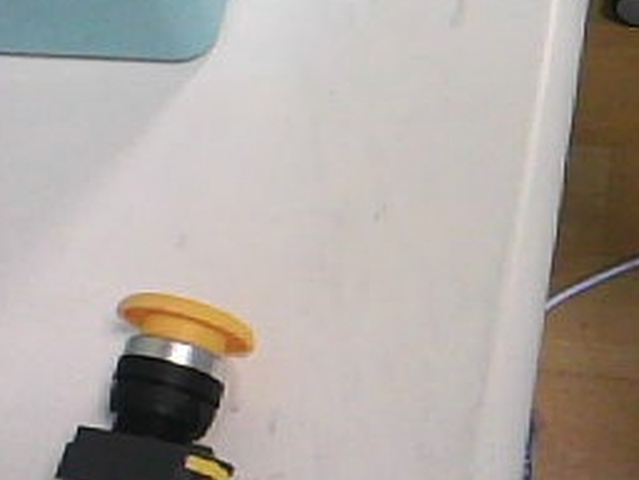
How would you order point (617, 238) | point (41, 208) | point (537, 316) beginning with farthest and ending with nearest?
1. point (617, 238)
2. point (41, 208)
3. point (537, 316)

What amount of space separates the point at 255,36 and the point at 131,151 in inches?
1.95

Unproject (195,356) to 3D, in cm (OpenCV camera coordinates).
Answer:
(-2.9, 2.7, 28.9)

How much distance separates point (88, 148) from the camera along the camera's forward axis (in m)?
0.35

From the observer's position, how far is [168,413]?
0.933 ft

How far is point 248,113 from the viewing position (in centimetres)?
34.9

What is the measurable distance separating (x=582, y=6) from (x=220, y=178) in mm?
116

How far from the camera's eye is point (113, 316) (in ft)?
1.07

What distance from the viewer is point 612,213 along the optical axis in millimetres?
1151

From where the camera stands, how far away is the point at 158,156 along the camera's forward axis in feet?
1.14

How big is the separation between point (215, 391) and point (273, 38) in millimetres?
117

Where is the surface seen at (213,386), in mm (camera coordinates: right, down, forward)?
(-25, 34, 288)

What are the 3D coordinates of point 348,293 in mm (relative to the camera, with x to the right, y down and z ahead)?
(7, 14, 317)

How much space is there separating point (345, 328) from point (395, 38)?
8.9 cm

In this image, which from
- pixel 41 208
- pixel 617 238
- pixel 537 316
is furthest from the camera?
pixel 617 238

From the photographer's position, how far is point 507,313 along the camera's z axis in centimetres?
30.5

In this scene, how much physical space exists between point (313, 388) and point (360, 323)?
0.02 meters

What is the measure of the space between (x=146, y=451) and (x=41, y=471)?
4.5 centimetres

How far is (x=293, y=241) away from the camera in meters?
0.33

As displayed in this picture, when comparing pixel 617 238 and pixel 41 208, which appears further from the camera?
pixel 617 238

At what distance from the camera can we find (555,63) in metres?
0.34
